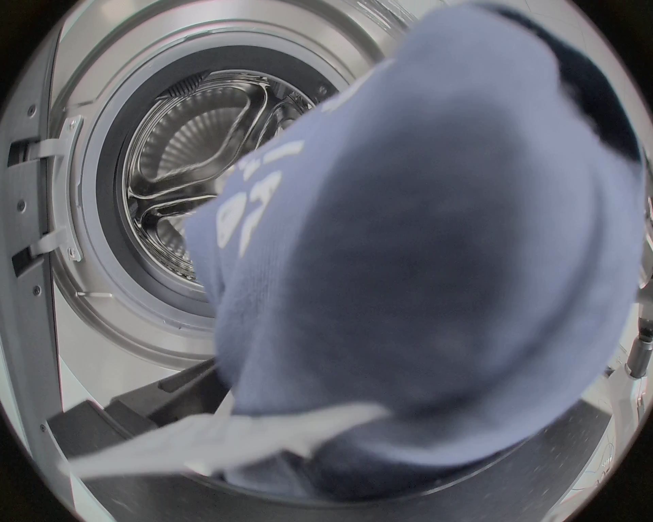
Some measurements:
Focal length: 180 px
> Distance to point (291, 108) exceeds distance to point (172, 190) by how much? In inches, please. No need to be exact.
by 2 inches
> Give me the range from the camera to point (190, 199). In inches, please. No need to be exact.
It's roughly 13 inches from the lens.
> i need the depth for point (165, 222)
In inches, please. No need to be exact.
Looks like 13 inches.
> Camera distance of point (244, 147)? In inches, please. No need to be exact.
I'd say 13 inches.
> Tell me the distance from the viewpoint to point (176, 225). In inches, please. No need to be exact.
Close to 13 inches.
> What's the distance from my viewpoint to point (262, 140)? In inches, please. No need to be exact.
14 inches from the camera.
